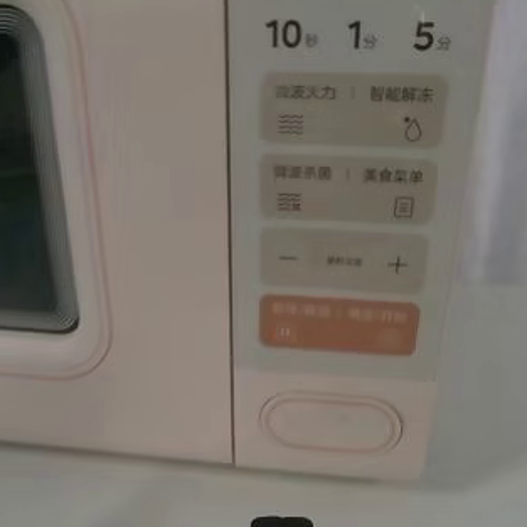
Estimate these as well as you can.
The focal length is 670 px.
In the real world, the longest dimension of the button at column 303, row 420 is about 5.6 cm.
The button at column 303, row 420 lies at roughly 26.8 cm from the camera.
